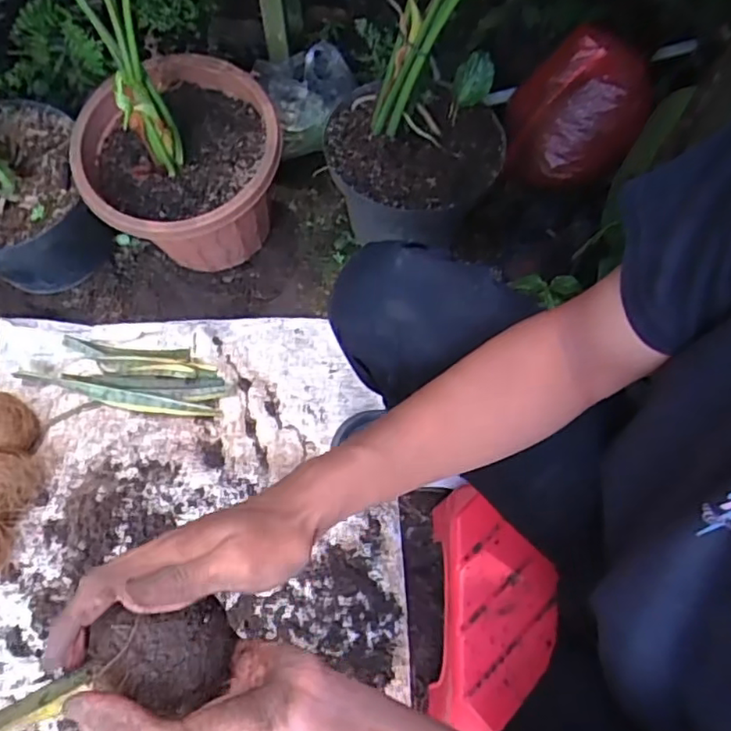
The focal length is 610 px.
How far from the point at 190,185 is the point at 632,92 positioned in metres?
0.688

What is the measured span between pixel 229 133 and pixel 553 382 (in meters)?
0.688

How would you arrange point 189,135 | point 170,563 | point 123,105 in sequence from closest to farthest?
point 170,563 < point 123,105 < point 189,135

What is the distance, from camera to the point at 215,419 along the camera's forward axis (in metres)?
0.941

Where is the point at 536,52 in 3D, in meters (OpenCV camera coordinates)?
(0.365, -0.666, 1.303)

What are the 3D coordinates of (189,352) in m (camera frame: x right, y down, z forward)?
(-0.286, -0.021, 0.993)

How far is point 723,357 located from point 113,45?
0.752m

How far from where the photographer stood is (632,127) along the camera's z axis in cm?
97.7

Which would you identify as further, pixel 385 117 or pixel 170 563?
pixel 385 117

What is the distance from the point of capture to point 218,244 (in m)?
0.926

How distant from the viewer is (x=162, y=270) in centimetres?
107.4

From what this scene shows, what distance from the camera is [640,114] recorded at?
0.964m

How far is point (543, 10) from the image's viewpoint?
46.97 inches

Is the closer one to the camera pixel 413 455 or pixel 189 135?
pixel 413 455

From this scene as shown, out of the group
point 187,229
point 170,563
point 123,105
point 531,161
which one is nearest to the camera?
point 170,563

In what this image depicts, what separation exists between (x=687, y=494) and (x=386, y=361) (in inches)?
8.88

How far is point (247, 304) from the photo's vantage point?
104.1cm

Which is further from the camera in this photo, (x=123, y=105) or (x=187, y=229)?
(x=187, y=229)

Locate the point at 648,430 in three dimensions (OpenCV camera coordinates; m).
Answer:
(0.190, 0.044, 0.410)

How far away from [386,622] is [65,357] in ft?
2.105

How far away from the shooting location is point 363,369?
0.504 metres

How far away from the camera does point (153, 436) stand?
0.928 meters

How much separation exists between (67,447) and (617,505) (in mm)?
790
